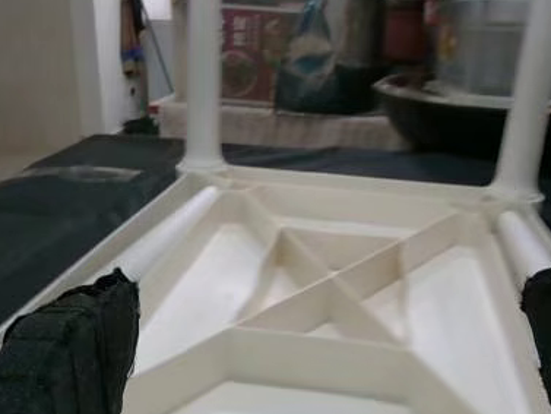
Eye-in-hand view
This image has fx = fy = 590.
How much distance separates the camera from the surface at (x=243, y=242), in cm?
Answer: It's about 53.9 cm away.
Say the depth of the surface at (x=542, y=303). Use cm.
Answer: I'd estimate 9.8 cm.
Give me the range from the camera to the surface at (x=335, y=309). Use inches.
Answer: Roughly 15.5 in.
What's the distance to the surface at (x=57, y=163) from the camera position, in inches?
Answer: Depth: 31.2 in.
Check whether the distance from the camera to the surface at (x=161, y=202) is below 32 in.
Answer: yes
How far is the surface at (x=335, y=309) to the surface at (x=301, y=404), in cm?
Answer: Close to 8.4 cm.
